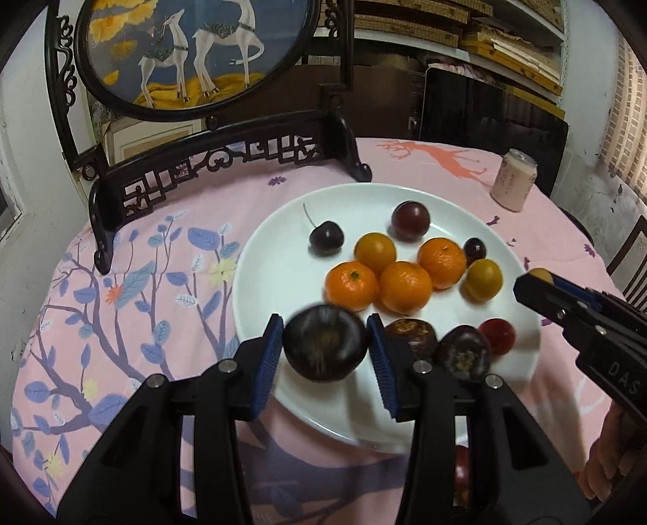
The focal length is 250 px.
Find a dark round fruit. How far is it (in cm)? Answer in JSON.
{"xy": [326, 343], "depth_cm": 10.4}
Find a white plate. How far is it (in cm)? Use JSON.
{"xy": [283, 259], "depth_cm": 21.3}
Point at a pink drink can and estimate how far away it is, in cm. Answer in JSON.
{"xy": [514, 184], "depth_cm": 28.9}
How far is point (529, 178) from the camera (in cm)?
26.9
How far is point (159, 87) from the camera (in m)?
0.187
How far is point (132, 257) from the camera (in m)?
0.233
